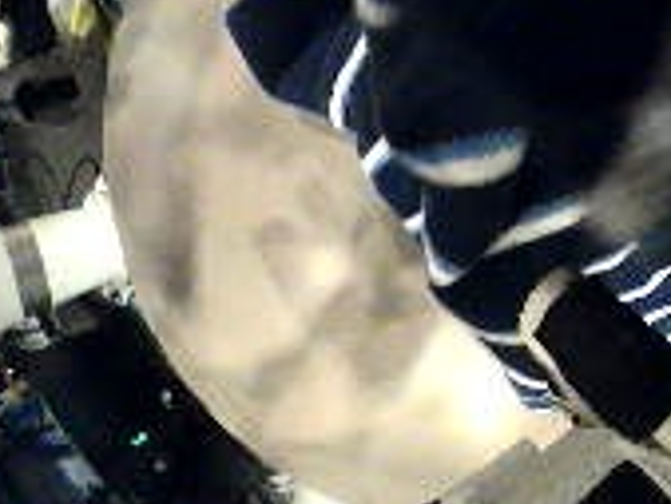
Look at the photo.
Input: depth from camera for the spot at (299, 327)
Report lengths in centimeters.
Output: around 21.3 centimeters
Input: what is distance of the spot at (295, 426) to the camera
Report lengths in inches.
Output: around 10.2 inches
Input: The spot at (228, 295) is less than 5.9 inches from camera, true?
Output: no
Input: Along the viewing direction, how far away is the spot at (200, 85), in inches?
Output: around 7.4 inches
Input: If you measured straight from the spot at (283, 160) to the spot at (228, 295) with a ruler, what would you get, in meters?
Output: around 0.111 meters
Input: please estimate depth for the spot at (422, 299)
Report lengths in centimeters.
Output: around 17.2 centimeters
